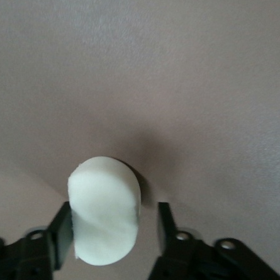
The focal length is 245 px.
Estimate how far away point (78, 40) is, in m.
0.158
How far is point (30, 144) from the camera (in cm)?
17.8
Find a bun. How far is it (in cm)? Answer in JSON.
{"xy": [105, 211], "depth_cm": 14.0}
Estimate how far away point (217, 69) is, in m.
0.149
